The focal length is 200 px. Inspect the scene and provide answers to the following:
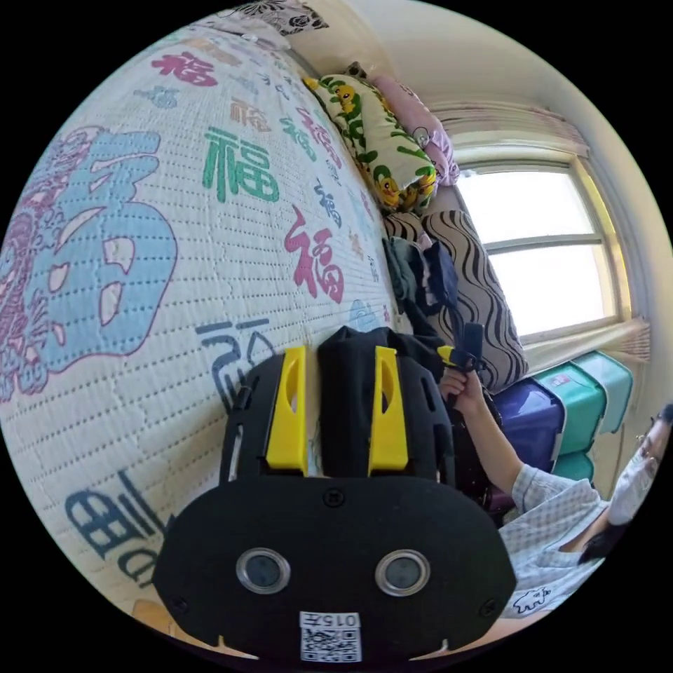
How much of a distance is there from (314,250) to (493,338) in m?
1.03

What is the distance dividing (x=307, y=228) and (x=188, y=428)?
0.760 ft

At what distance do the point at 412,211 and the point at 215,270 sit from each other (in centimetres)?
128.5

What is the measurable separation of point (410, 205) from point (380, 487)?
1.30 meters

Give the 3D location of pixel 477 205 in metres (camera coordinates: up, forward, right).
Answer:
(1.045, 1.046, 1.031)

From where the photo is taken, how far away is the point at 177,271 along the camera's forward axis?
83mm

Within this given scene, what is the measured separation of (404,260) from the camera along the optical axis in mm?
698

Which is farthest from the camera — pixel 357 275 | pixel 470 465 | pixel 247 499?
pixel 470 465

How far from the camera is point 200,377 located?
0.301 feet

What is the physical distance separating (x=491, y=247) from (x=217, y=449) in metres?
1.72

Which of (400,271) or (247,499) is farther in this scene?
(400,271)

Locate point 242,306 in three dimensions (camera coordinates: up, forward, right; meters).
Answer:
(0.026, 0.125, -0.068)

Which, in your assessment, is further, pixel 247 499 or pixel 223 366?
pixel 223 366

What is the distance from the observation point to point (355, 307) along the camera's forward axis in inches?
12.06

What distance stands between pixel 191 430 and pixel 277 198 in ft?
0.72

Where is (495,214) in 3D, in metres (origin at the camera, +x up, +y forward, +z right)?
(0.972, 1.012, 1.170)

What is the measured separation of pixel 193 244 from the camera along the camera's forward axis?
93 millimetres

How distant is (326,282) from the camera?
9.22 inches

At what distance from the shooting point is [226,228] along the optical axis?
115 millimetres

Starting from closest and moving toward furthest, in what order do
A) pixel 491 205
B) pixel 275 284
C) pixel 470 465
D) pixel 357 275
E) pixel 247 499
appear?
pixel 247 499, pixel 275 284, pixel 357 275, pixel 470 465, pixel 491 205

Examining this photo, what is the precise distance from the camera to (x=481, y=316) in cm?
84.6

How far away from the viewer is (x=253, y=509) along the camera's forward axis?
41mm

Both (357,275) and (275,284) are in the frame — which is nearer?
(275,284)
